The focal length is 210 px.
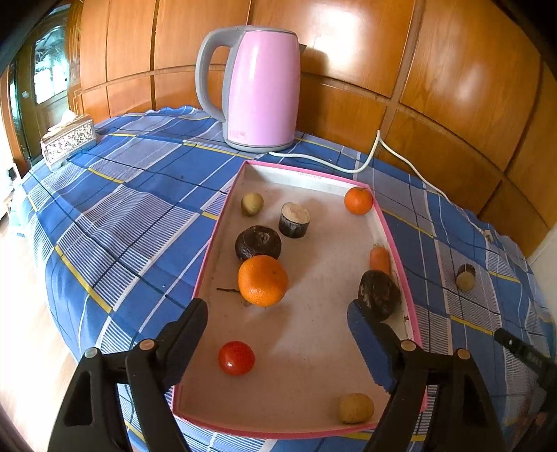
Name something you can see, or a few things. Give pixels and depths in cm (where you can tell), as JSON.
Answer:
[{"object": "carrot", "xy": [379, 258], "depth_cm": 20.8}, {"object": "pink electric kettle", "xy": [259, 87], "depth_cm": 28.0}, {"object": "pink-rimmed tray", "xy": [223, 223], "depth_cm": 20.9}, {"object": "patterned tissue box", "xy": [68, 141]}, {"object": "red tomato", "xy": [236, 357], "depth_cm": 12.4}]

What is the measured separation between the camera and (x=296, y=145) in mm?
412

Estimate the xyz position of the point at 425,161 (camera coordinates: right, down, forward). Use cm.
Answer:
(37.0, -20.0, 41.0)

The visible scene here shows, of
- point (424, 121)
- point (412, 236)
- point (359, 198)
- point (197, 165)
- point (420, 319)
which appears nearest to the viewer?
point (420, 319)

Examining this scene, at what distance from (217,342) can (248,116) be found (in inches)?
13.24

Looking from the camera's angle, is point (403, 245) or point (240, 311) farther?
point (403, 245)

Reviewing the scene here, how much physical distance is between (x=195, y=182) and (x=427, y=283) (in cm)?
35.3

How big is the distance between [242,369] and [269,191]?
0.732 ft

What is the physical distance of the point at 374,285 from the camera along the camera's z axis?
0.557 ft

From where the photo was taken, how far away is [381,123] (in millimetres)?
403

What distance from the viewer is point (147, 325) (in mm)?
145

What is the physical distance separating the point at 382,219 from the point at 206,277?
0.21 metres

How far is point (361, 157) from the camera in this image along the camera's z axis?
0.43m

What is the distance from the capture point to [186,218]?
236 mm

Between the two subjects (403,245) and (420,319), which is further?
(403,245)

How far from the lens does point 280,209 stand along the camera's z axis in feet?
0.86

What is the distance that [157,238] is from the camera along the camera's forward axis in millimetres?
211

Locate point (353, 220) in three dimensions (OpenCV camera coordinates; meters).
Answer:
(0.102, -0.028, 0.270)
